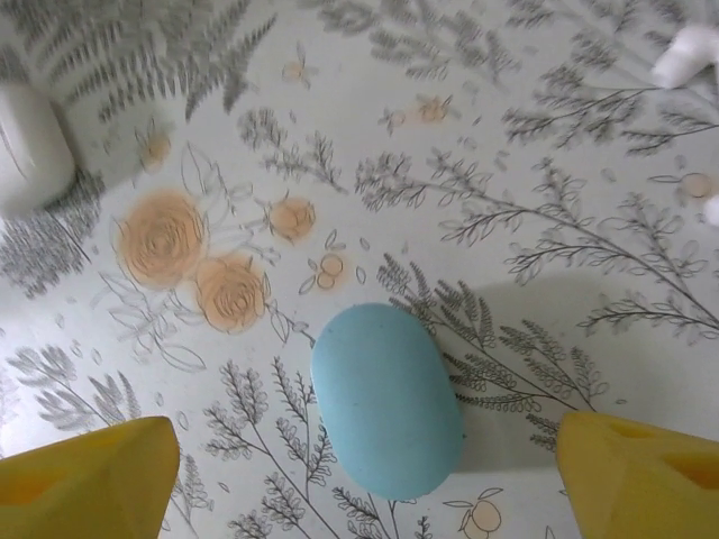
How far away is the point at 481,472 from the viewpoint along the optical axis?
14.5cm

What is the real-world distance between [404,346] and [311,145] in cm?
9.3

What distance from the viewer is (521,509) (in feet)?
0.461

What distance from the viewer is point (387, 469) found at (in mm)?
128

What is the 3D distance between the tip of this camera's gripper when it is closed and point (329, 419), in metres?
0.045

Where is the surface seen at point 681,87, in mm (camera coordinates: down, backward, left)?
(-66, -157, -115)

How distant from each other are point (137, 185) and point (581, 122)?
184mm

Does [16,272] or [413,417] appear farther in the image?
[16,272]

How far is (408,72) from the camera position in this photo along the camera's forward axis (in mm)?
178

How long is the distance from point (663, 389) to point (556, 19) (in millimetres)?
142

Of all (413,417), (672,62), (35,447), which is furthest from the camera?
(35,447)

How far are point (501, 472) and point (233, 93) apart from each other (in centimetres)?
18.3

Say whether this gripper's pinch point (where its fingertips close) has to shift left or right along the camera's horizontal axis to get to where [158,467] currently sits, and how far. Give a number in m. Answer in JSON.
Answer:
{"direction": "left", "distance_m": 0.041}

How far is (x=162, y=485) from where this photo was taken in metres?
0.086

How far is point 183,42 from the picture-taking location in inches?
7.97

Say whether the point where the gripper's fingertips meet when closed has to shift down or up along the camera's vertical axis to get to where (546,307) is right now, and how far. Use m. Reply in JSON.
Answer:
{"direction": "up", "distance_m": 0.023}

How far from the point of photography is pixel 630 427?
0.081 metres

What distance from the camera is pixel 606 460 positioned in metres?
0.076

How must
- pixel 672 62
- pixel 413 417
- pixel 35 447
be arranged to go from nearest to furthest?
pixel 413 417 < pixel 672 62 < pixel 35 447

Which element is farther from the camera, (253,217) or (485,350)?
(253,217)

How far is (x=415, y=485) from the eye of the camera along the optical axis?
12.6 centimetres

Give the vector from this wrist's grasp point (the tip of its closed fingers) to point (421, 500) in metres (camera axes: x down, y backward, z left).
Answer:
(0.042, -0.053, -0.019)

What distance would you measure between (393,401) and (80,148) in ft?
0.604

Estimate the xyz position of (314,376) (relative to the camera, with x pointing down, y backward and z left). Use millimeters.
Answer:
(35, -142, 16)

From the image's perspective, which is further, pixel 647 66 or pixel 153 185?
pixel 153 185

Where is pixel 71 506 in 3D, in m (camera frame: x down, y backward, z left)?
(0.033, -0.061, 0.041)

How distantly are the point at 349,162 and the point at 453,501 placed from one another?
129mm
